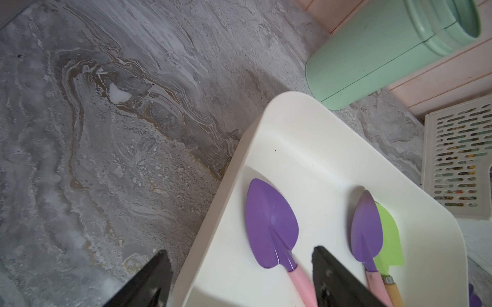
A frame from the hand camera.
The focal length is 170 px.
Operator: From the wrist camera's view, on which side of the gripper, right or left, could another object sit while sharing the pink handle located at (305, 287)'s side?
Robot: right
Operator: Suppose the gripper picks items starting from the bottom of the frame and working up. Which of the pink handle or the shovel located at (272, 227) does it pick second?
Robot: the shovel
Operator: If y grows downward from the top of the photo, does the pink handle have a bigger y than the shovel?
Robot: yes
